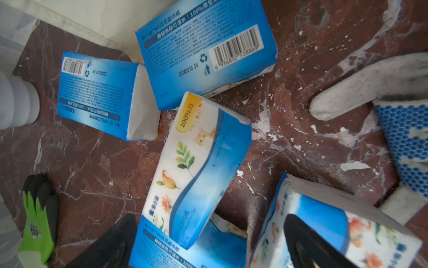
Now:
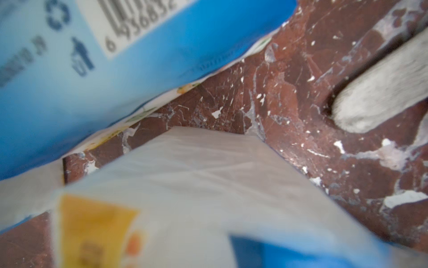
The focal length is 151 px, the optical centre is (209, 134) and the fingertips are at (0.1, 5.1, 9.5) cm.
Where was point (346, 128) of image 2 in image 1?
[316, 116]
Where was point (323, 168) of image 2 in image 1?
[303, 140]
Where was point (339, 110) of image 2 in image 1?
[312, 106]
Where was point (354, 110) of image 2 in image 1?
[322, 107]
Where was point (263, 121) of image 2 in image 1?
[270, 109]
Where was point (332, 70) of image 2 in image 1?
[312, 84]
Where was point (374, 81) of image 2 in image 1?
[334, 92]
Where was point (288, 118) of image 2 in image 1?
[285, 108]
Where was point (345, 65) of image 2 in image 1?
[320, 82]
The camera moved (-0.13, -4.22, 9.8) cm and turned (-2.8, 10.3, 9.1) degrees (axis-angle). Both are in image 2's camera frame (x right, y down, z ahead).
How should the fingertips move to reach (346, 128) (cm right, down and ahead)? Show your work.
Same point in image 1: (316, 116)
Lens distortion: small
Corrected for the turn = (316, 116) rotated by (2.8, -10.3, -9.1) degrees = (276, 97)
Disparity in x = 276 - 346 = -70 px
Pixels from centre = 276 - 209 = 67 px
Depth = (focal length * move right - pixels from centre * move ahead) / disparity = (151 * (-0.13) - 67 * 9.8) / (-70) = (-19.63 - 656.6) / (-70) = -676.23 / (-70) = 9.7 cm
Right of the camera = (x - centre x) * depth / focal length = (346 - 209) * 9.7 / 151 = 8.8 cm
Down from the camera = (y - centre y) * depth / focal length = (128 - 134) * 9.7 / 151 = -0.4 cm
From the fingertips = (right, down, depth) - fingertips = (8.8, -0.4, 9.7) - (0.1, 5.1, 9.5) = (8.7, -5.5, 0.2) cm
Between the fingers? no
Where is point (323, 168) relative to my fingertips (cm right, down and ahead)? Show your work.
Same point in image 1: (303, 140)
Lens distortion: small
Corrected for the turn = (303, 140) rotated by (2.8, -10.3, -9.1) degrees = (268, 121)
Disparity in x = 268 - 323 = -55 px
Pixels from centre = 268 - 209 = 59 px
Depth = (focal length * move right - pixels from centre * move ahead) / disparity = (151 * (-0.13) - 59 * 9.8) / (-55) = (-19.63 - 578.2) / (-55) = -597.83 / (-55) = 10.9 cm
Right of the camera ~ 8.3 cm
Down from the camera ~ 2.3 cm
From the fingertips = (right, down, depth) - fingertips = (8.3, 2.3, 10.9) - (0.1, 5.1, 9.5) = (8.2, -2.8, 1.4) cm
Between the fingers? no
